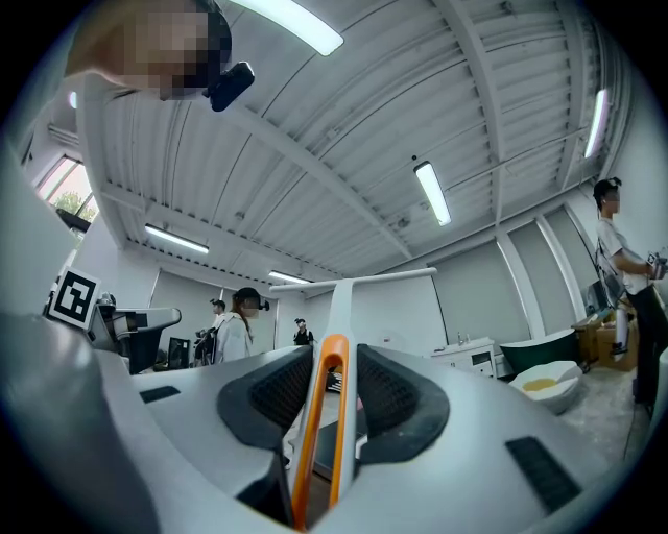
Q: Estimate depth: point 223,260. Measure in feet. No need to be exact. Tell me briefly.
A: 10 feet, roughly.
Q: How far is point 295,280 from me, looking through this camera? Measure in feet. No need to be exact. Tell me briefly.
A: Looks like 11 feet.
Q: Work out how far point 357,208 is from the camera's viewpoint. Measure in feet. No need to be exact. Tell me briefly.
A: Its depth is about 6 feet.
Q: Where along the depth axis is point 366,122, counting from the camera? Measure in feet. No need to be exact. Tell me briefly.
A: It's roughly 4 feet from the lens.
